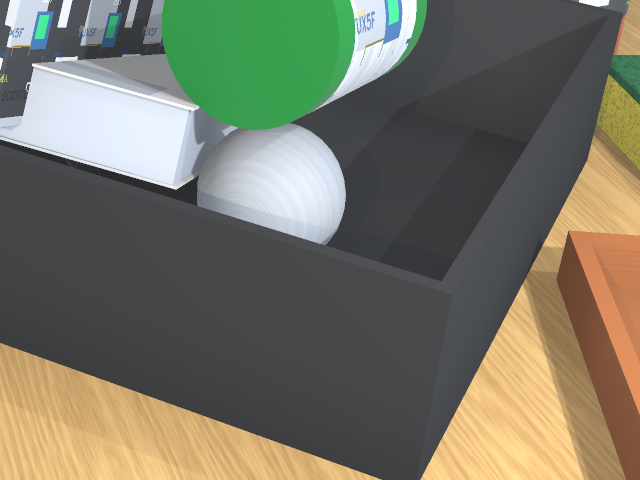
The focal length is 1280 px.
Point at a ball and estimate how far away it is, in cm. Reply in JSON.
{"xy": [275, 181], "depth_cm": 46.2}
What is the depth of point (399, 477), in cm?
40.3
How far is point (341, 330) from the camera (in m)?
0.385
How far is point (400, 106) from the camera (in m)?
0.633
